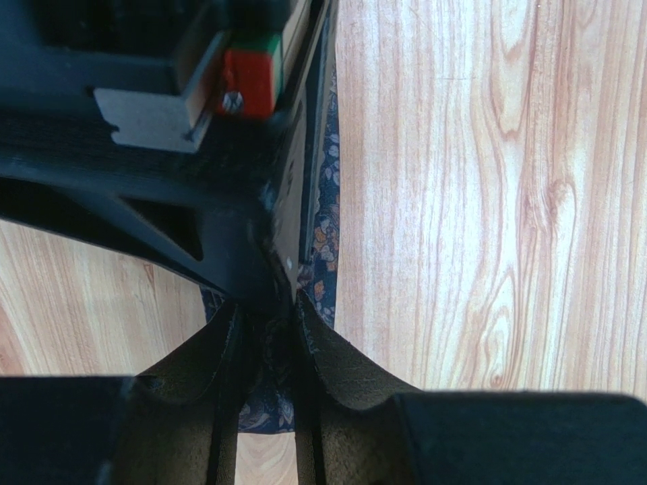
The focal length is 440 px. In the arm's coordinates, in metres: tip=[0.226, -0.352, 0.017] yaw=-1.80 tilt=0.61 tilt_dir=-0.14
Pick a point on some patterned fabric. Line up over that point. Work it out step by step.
Patterned fabric: at (267, 416)
Spot straight below the gripper: (269, 302)
Offset right in the image ≈ 0.000 m
Offset up in the image ≈ -0.032 m
Image right, in the arm's axes = (cos(yaw), sin(yaw)) = (cos(-1.80), sin(-1.80)) = (-0.227, -0.974)
Image up, in the arm's axes = (-sin(yaw), cos(yaw)) = (0.974, -0.227)
Move = offset right × image right + offset up × image up = 0.000 × (-0.227, -0.974) + (-0.032) × (0.974, -0.227) = (-0.031, 0.007) m
New position = tip + move = (0.226, -0.352) + (-0.031, 0.007) = (0.195, -0.345) m
Distance to move = √((-0.031)² + 0.007²) = 0.032 m
Lined up already (within 0.02 m)? 0.032 ≥ 0.02, so no
